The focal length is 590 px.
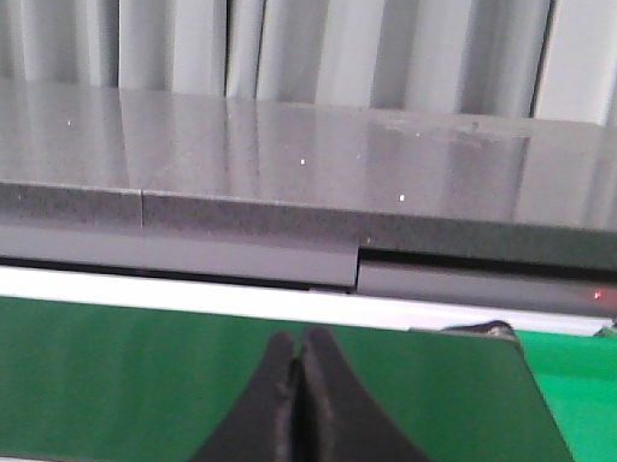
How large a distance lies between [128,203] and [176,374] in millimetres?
275

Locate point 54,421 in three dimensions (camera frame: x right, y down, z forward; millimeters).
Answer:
(-133, 100, 315)

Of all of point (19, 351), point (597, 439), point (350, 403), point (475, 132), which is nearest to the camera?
point (350, 403)

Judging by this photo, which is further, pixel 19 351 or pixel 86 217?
pixel 86 217

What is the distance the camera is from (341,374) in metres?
0.093

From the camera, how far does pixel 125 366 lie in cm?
36.3

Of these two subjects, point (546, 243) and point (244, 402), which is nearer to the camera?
point (244, 402)

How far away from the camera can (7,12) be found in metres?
1.157

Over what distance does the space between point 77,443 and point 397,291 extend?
1.272 feet

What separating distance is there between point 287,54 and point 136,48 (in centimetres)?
30.0

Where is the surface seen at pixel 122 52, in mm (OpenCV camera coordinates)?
(-368, -354, 1160)

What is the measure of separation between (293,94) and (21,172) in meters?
0.677

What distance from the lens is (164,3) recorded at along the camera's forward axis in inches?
44.85

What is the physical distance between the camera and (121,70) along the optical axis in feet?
3.852

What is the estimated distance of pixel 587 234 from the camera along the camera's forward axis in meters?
0.573

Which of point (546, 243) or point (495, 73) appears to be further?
point (495, 73)

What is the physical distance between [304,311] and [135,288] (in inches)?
6.78

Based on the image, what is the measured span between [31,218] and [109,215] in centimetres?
8.1

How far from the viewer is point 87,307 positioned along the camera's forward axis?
0.422m

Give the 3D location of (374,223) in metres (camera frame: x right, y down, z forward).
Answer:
(0.064, -0.008, 0.583)

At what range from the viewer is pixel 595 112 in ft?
3.752

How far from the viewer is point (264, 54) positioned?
1.132 m

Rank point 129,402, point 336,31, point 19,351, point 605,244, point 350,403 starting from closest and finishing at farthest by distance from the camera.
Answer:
point 350,403, point 129,402, point 19,351, point 605,244, point 336,31
